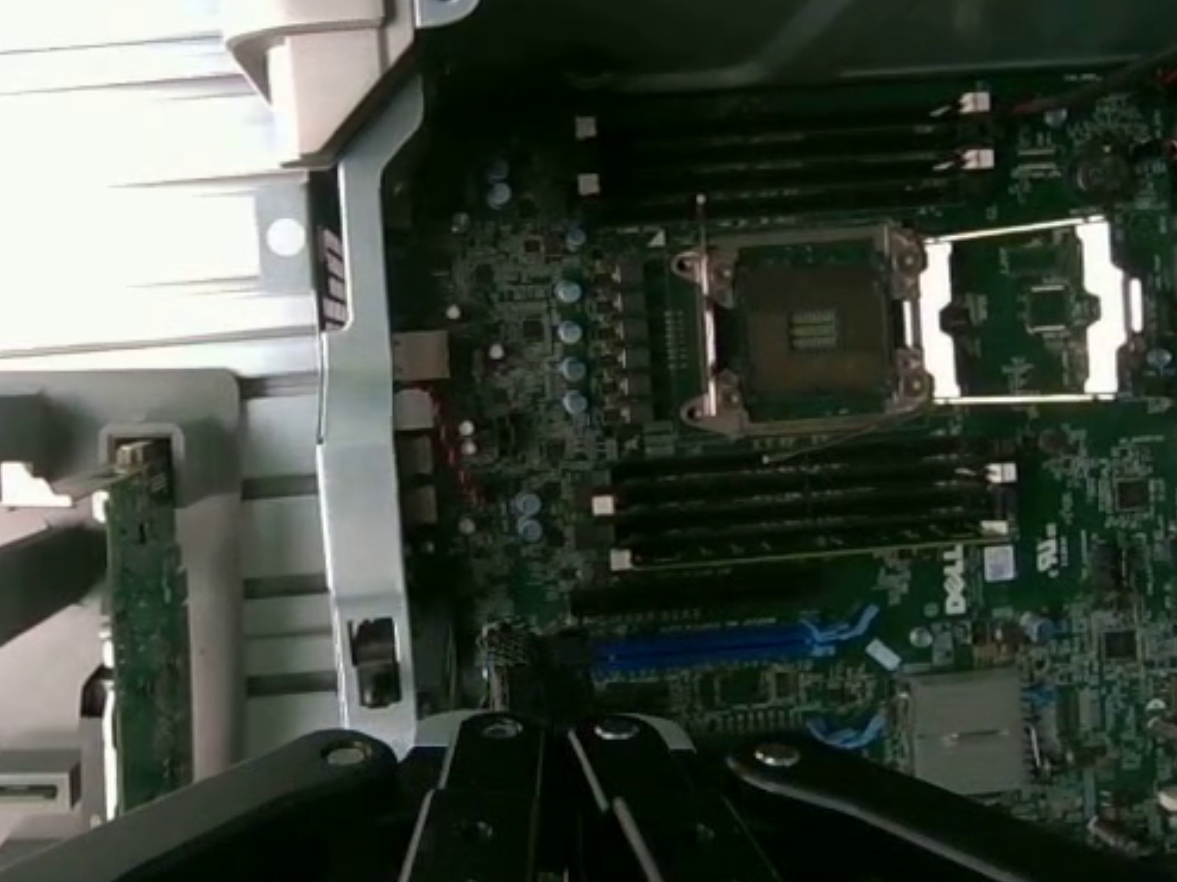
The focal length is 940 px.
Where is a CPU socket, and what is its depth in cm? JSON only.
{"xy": [807, 312], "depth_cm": 35.1}
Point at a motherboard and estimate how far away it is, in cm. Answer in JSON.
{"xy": [785, 400], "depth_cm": 35.1}
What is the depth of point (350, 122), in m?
0.207
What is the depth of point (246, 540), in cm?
37.2
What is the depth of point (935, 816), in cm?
9.1
